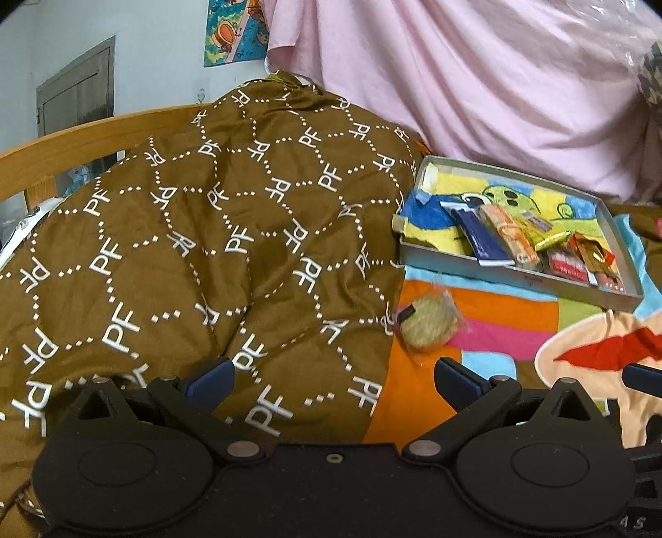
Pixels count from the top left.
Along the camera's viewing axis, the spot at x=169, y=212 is 27 cm out.
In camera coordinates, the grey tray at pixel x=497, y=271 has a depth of 33 cm.
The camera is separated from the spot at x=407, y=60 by 45 cm.
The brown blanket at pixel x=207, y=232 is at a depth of 30 cm.
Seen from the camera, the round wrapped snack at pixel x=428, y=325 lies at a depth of 27 cm.
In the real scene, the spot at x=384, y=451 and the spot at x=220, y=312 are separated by 22 cm, point to point.
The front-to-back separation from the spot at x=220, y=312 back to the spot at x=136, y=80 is 46 cm.
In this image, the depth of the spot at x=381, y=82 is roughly 51 cm.
